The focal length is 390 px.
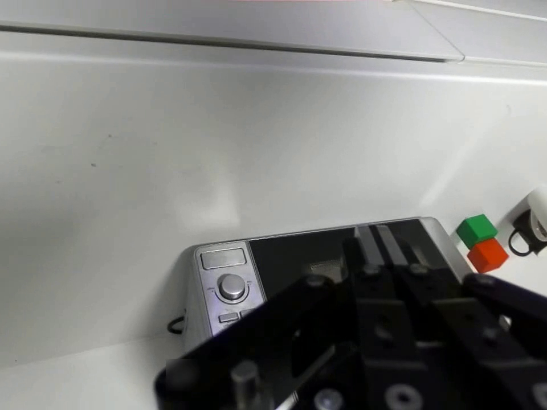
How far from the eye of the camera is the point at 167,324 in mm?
724

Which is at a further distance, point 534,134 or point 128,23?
point 534,134

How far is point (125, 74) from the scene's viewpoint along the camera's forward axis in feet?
1.120

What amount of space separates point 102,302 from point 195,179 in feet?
0.913

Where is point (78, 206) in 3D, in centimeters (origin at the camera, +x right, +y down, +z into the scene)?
(-21.2, 0.2, 44.0)

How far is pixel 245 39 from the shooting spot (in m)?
0.410

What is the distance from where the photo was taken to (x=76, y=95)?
1.127ft

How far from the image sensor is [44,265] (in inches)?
19.51

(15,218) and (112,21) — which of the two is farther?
(15,218)

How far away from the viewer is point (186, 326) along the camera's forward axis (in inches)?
26.75

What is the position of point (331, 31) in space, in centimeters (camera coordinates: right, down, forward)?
(7.1, -21.4, 47.5)

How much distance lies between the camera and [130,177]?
0.429m

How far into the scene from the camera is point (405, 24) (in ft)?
1.809

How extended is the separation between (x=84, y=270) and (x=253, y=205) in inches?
9.30

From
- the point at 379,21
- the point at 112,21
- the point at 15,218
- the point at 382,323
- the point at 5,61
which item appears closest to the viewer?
the point at 382,323

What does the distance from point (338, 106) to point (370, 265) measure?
340 millimetres

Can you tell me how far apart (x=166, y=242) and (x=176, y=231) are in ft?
0.080

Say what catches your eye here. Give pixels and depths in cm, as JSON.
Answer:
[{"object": "knob", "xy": [232, 287], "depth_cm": 50.2}]
